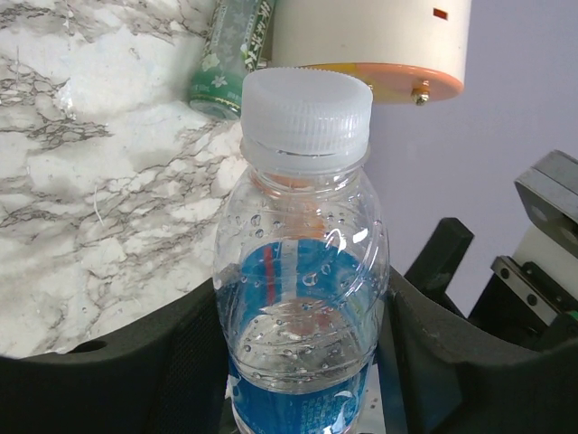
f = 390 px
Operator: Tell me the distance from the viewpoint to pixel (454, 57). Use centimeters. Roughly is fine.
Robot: roughly 41 centimeters
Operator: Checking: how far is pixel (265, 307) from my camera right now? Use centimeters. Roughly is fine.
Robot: roughly 10 centimeters
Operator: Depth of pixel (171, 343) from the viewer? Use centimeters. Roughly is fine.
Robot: roughly 8 centimeters
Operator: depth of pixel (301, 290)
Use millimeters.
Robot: roughly 99 millimeters
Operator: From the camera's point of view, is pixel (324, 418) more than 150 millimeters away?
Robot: no
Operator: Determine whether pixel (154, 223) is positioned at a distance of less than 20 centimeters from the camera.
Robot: no
